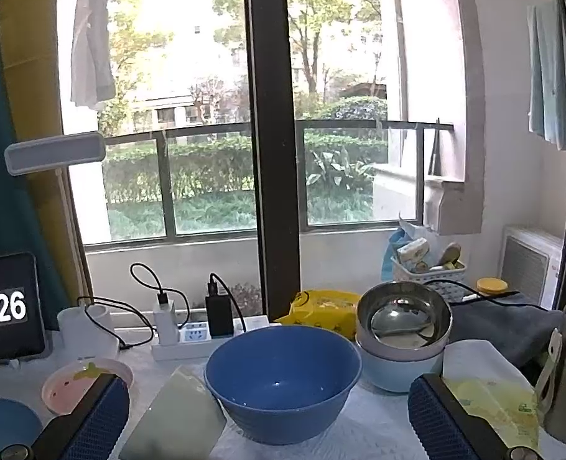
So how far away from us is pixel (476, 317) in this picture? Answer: 0.485 meters
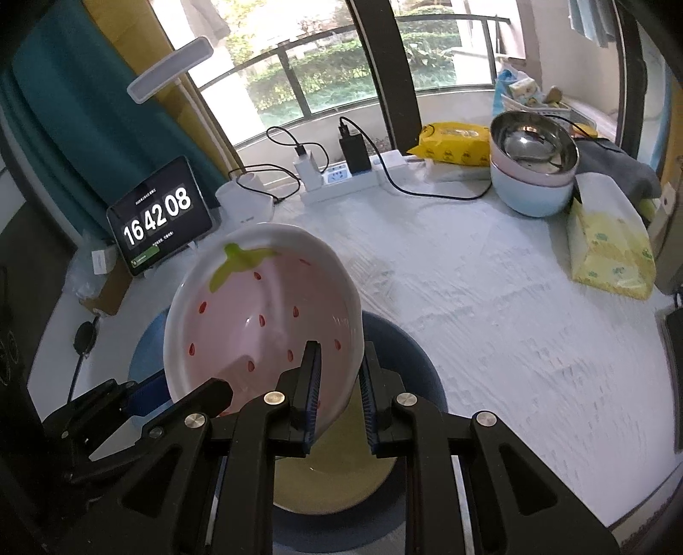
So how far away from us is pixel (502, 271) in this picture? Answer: 0.243 meters
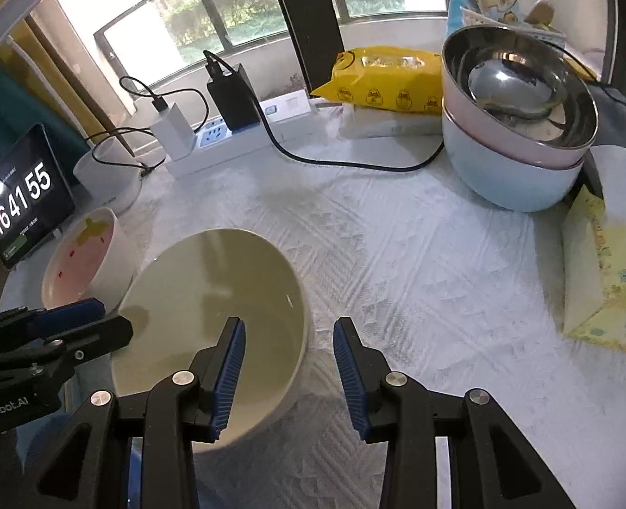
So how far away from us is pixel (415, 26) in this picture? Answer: 1.268 meters
